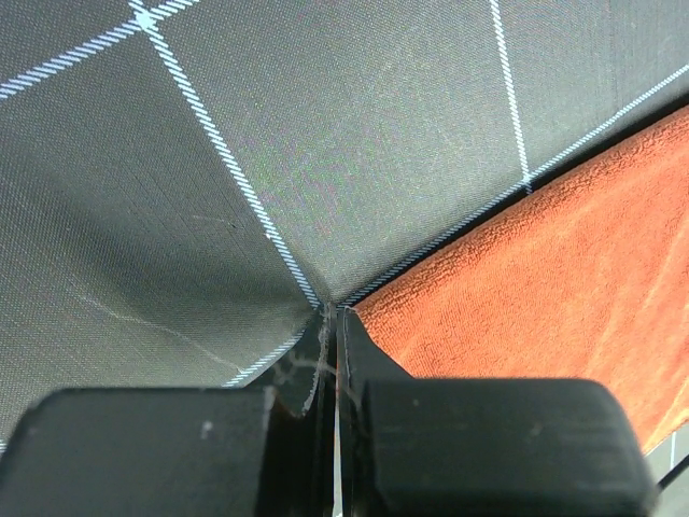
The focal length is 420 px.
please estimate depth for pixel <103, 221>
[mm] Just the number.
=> 116
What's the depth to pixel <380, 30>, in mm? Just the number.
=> 129
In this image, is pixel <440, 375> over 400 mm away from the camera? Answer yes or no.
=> No.
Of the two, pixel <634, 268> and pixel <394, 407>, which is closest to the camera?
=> pixel <394, 407>
